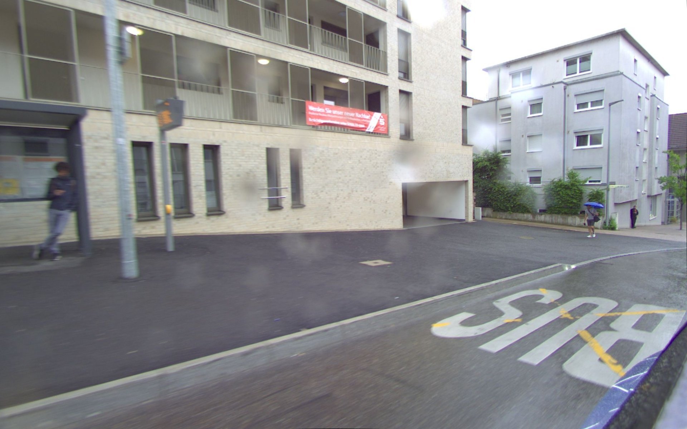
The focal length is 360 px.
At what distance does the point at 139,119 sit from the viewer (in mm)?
9912

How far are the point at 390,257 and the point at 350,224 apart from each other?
21.4 feet

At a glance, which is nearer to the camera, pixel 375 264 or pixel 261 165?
pixel 375 264

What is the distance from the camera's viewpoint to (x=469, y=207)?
22.8 meters

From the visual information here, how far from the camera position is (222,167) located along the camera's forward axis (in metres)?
11.6

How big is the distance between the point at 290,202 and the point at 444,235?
6970mm

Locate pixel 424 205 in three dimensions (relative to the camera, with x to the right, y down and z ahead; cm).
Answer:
(613, -35, 2531)

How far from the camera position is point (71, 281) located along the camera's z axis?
5.31 metres

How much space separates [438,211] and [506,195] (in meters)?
7.53

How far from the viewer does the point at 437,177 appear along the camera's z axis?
2009 centimetres

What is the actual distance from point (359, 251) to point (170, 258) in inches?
189

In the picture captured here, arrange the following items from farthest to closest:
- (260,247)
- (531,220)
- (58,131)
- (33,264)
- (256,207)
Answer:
(531,220) → (256,207) → (260,247) → (58,131) → (33,264)

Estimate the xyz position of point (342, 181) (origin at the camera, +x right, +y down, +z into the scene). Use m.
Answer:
(0.17, -1.22, 15.23)

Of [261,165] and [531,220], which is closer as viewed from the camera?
[261,165]

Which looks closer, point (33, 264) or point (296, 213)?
point (33, 264)

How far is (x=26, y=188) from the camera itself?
695 cm

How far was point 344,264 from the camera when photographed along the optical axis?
800 centimetres

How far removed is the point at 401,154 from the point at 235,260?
1232 cm

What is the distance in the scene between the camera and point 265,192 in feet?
41.6

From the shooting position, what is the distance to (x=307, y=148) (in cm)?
1390

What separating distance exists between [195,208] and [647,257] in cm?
1523

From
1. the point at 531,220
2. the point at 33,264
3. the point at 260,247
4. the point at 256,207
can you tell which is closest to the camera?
the point at 33,264

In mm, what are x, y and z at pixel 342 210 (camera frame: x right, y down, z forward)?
(149, -3, 15231)
